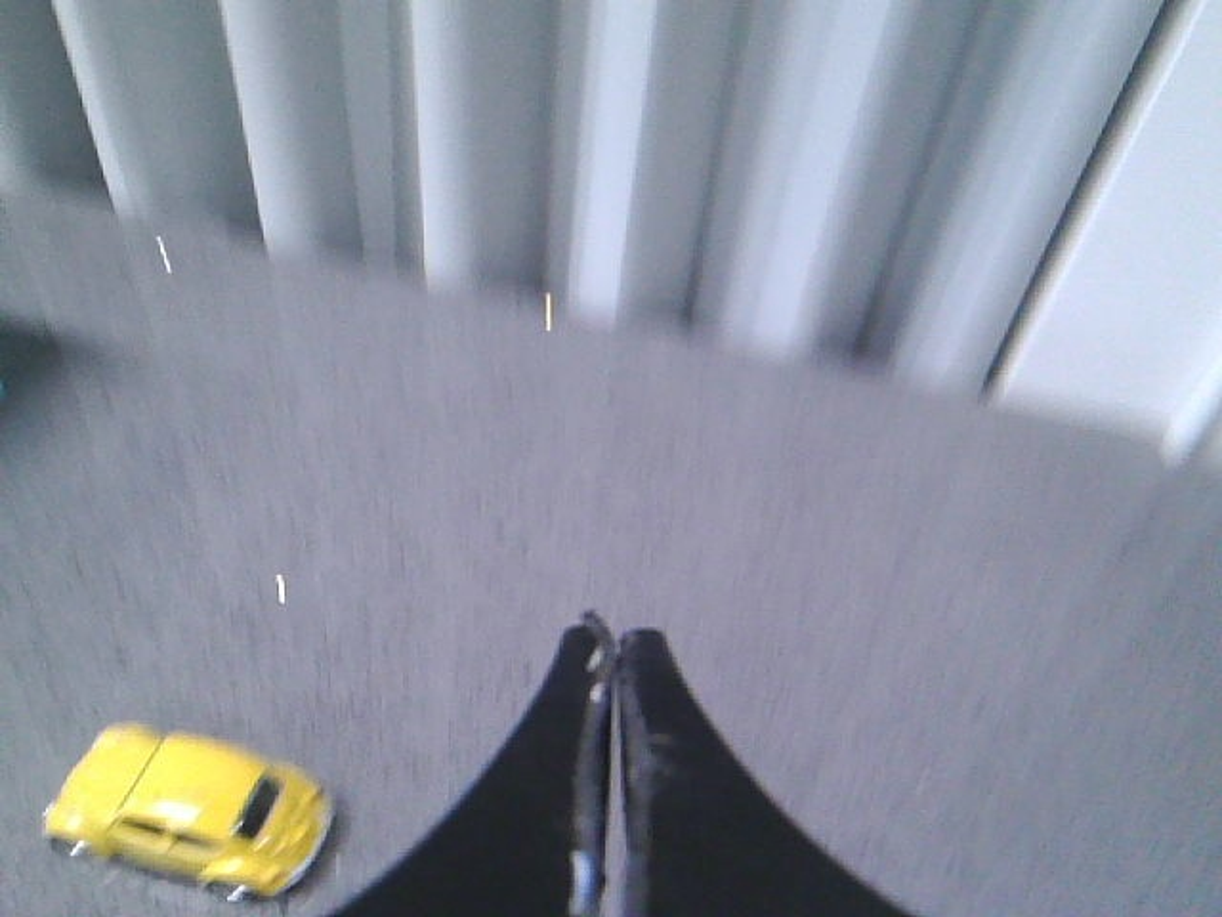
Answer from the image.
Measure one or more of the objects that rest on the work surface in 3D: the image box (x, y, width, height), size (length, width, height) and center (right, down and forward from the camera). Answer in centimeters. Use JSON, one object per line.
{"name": "yellow toy car", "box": [44, 724, 288, 178], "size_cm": [10.8, 4.7, 2.5], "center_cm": [-17.0, 14.1, 38.6]}

